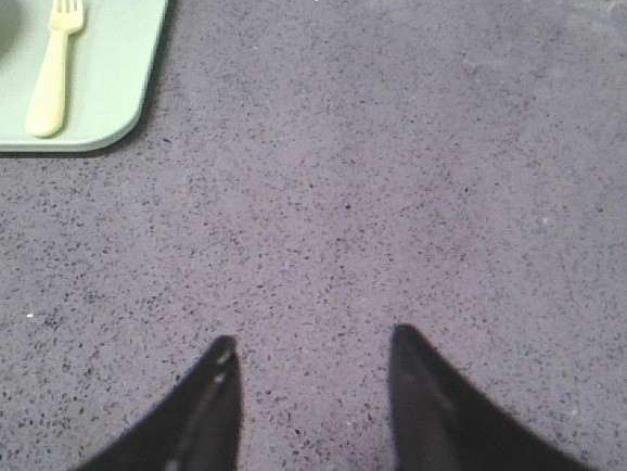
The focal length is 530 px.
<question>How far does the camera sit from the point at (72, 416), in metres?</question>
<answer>0.24 metres</answer>
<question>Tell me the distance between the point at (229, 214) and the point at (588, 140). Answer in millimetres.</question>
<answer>235 millimetres</answer>
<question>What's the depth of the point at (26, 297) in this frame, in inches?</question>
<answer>11 inches</answer>
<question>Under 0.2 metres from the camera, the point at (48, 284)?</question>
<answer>No</answer>
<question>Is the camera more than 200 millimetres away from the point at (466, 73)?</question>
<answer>Yes</answer>
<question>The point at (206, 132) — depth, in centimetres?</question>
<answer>35 centimetres</answer>
